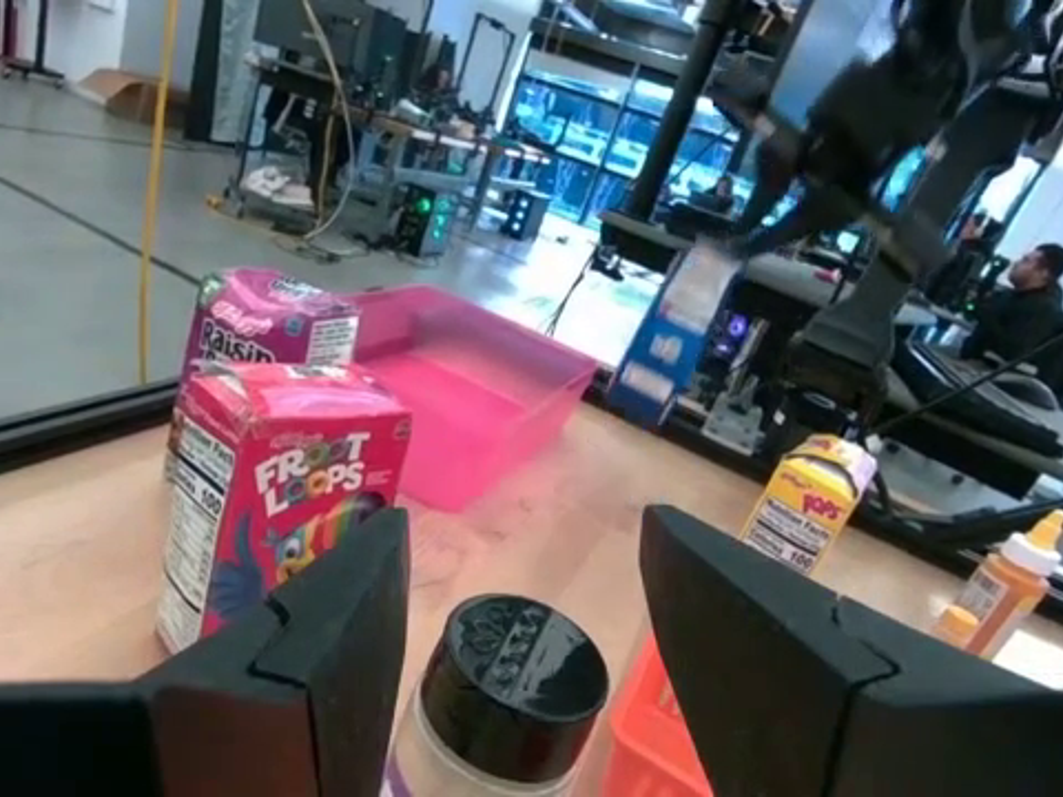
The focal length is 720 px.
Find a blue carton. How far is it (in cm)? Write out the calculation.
Location: (652, 377)
Endpoints: (646, 318), (702, 348)
Size in the image = sqrt((702 - 646)^2 + (348 - 318)^2) = 64 px
Actual size ≈ 4.1 cm
Depth = focal length * actual size / size in the image = 720 * 4.1 / 64 = 46.1 cm
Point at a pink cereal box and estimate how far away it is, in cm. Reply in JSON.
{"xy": [293, 432], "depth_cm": 24.0}
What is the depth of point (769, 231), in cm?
45.6
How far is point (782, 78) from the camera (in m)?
0.994
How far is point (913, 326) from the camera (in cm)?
106.7
